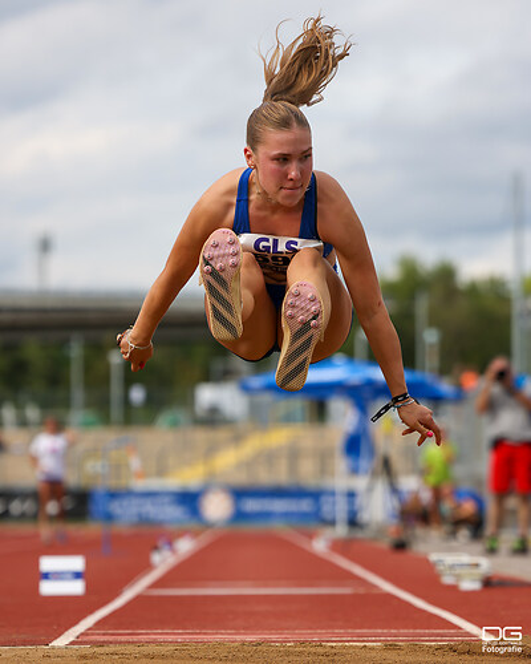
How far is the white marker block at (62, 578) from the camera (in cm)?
1562.5
